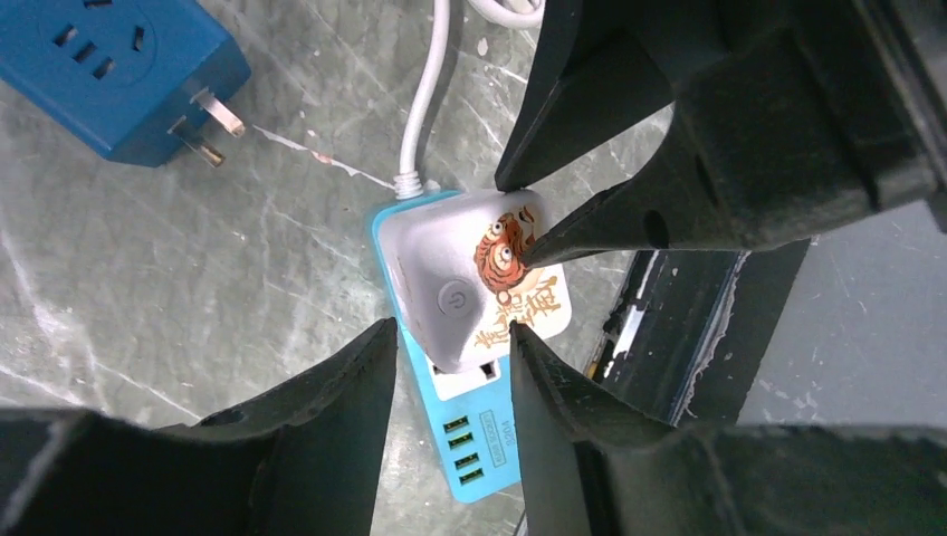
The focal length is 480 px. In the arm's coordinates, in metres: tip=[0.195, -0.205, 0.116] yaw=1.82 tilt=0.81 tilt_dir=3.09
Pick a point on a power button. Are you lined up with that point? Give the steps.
Power button: at (455, 296)
Where the gripper would land, going straight down: (441, 317)
Gap right in the image ≈ 0.004 m
Gap up in the image ≈ 0.007 m
Image right, in the arm's axes = (cos(yaw), sin(yaw)) = (cos(1.82), sin(1.82)) = (-0.247, 0.969)
Image up, in the arm's axes = (-sin(yaw), cos(yaw)) = (-0.969, -0.247)
Move = gap right × image right + gap up × image up = 0.004 × (-0.247, 0.969) + 0.007 × (-0.969, -0.247) = (-0.008, 0.002) m
Goal = tip + move = (0.195, -0.205) + (-0.008, 0.002) = (0.187, -0.203) m
Distance to move = √((-0.008)² + 0.002²) = 0.008 m
Lined up (within 0.02 m)? 0.008 < 0.02, so yes
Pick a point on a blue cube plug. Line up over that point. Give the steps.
Blue cube plug: at (130, 66)
Where the gripper would land, going straight down: (441, 317)
Gap right in the image ≈ -0.096 m
Gap up in the image ≈ 0.081 m
Image right, in the arm's axes = (cos(yaw), sin(yaw)) = (cos(1.82), sin(1.82)) = (-0.247, 0.969)
Image up, in the arm's axes = (-sin(yaw), cos(yaw)) = (-0.969, -0.247)
Move = gap right × image right + gap up × image up = -0.096 × (-0.247, 0.969) + 0.081 × (-0.969, -0.247) = (-0.055, -0.113) m
Goal = tip + move = (0.195, -0.205) + (-0.055, -0.113) = (0.140, -0.318) m
Distance to move = √((-0.055)² + (-0.113)²) = 0.126 m
Lined up before moving (within 0.02 m)? 0.126 ≥ 0.02, so no
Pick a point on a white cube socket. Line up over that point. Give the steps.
White cube socket: at (455, 242)
Where the gripper would land, going straight down: (441, 317)
Gap right in the image ≈ 0.004 m
Gap up in the image ≈ 0.025 m
Image right, in the arm's axes = (cos(yaw), sin(yaw)) = (cos(1.82), sin(1.82)) = (-0.247, 0.969)
Image up, in the arm's axes = (-sin(yaw), cos(yaw)) = (-0.969, -0.247)
Move = gap right × image right + gap up × image up = 0.004 × (-0.247, 0.969) + 0.025 × (-0.969, -0.247) = (-0.025, -0.002) m
Goal = tip + move = (0.195, -0.205) + (-0.025, -0.002) = (0.170, -0.207) m
Distance to move = √((-0.025)² + (-0.002)²) = 0.025 m
Lined up before moving (within 0.02 m)? 0.025 ≥ 0.02, so no
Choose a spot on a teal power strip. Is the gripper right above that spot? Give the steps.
Teal power strip: at (468, 418)
Where the gripper would land, going straight down: (441, 317)
Gap right in the image ≈ 0.029 m
Gap up in the image ≈ -0.067 m
Image right, in the arm's axes = (cos(yaw), sin(yaw)) = (cos(1.82), sin(1.82)) = (-0.247, 0.969)
Image up, in the arm's axes = (-sin(yaw), cos(yaw)) = (-0.969, -0.247)
Move = gap right × image right + gap up × image up = 0.029 × (-0.247, 0.969) + (-0.067) × (-0.969, -0.247) = (0.058, 0.045) m
Goal = tip + move = (0.195, -0.205) + (0.058, 0.045) = (0.253, -0.160) m
Distance to move = √(0.058² + 0.045²) = 0.073 m
Lined up (within 0.02 m)? 0.073 ≥ 0.02, so no
